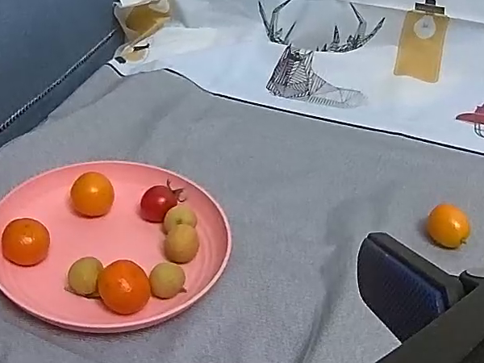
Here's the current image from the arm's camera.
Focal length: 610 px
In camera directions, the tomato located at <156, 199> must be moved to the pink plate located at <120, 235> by 3.1 cm to the left, 2.9 cm down and 1.5 cm back.
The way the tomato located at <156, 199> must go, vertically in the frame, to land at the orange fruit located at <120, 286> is down.
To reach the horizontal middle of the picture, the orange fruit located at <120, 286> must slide right.
